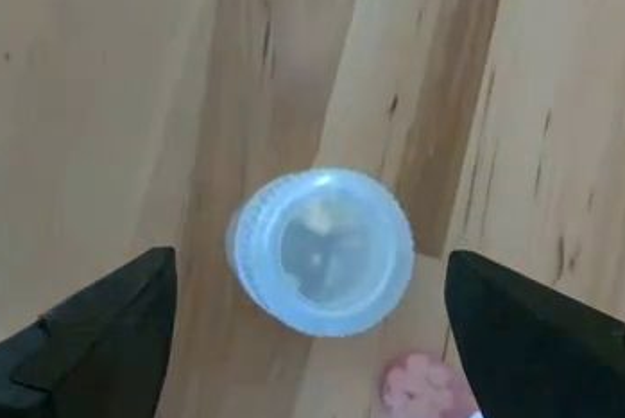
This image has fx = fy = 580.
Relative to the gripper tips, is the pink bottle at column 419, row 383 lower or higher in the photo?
lower
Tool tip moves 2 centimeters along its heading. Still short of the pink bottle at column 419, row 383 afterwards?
yes
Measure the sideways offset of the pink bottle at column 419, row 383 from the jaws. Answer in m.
right: 0.033 meters
